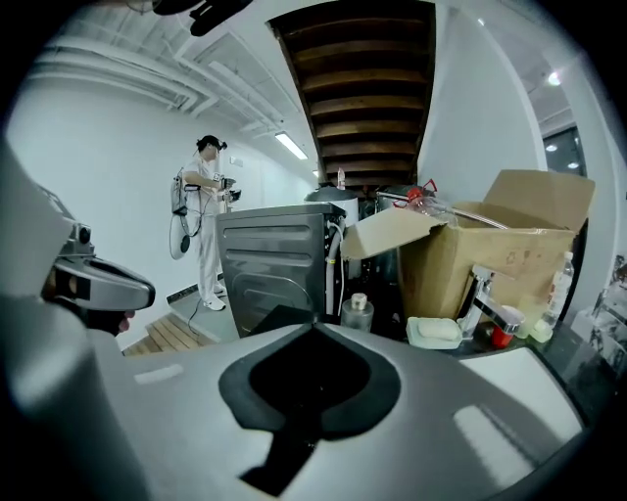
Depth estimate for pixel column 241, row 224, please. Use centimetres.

It's roughly 56.5 centimetres from the lens.

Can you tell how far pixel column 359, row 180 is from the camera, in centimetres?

Maybe 214.9 centimetres.

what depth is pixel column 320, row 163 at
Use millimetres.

It's about 1923 millimetres away.

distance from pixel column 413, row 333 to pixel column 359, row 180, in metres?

The distance is about 2.320 metres.

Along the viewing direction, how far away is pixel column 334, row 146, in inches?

Roughly 67.1 inches from the viewpoint.

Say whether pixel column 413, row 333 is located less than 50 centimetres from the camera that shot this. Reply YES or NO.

YES

